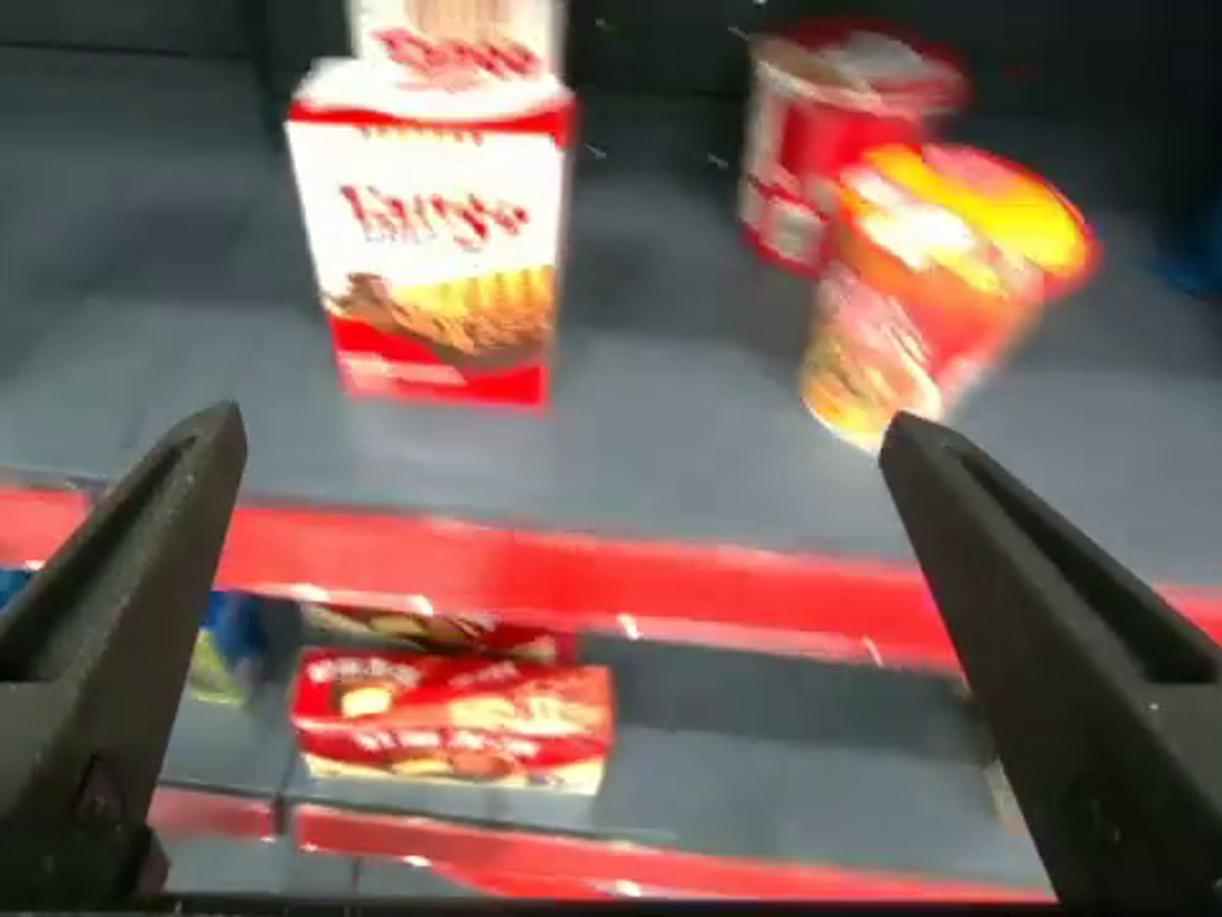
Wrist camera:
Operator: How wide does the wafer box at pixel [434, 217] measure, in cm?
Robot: ~10.2 centimeters
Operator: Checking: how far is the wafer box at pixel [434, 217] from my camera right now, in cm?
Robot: ~32.8 centimeters
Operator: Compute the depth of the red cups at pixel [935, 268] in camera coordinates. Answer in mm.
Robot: ~302 millimeters
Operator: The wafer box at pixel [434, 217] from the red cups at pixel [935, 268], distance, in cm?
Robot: ~18.9 centimeters
